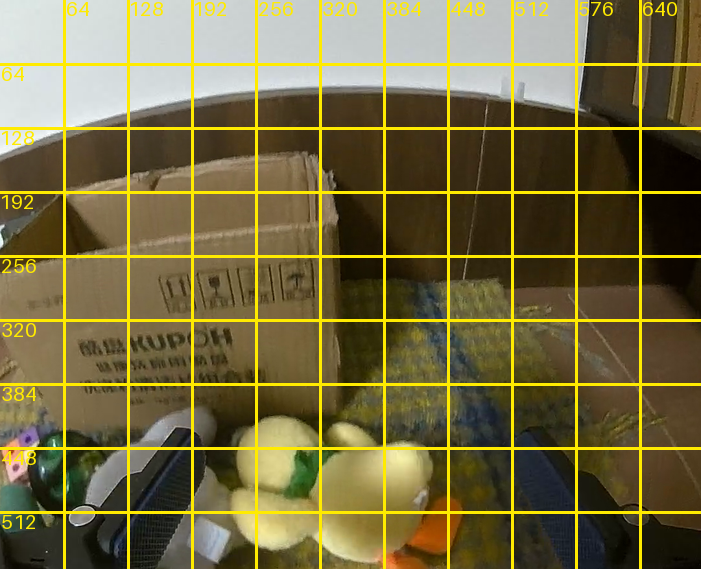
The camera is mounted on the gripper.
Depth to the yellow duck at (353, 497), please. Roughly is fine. 7 inches.
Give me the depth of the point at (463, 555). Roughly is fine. 7 inches.
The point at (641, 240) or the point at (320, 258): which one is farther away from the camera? The point at (641, 240).
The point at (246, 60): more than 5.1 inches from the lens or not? Yes.
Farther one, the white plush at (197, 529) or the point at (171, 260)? The point at (171, 260).
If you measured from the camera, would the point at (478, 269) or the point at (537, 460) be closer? The point at (537, 460).
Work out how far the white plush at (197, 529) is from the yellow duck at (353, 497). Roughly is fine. 3 inches.
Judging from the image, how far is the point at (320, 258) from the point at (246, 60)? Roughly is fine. 10 inches.
